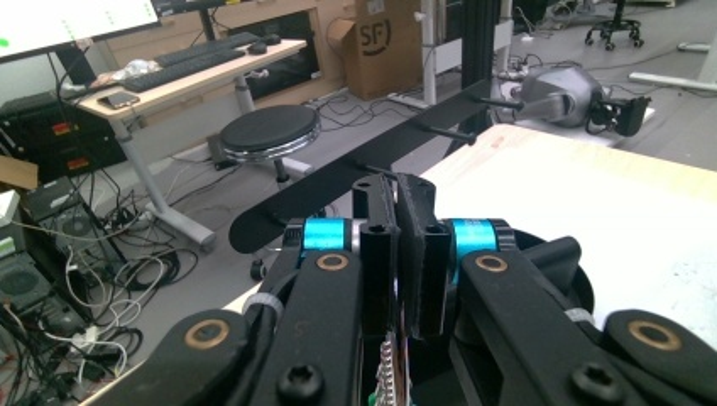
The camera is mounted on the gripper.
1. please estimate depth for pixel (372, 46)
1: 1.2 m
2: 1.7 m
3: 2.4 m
3
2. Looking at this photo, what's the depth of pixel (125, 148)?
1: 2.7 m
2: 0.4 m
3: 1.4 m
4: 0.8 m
3
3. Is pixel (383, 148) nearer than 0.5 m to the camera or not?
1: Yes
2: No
1
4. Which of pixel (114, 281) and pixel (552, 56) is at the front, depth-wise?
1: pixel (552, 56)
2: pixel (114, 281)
2
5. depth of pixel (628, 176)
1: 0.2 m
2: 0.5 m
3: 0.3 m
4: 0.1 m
2
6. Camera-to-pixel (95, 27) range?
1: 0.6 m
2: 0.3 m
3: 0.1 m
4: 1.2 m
4
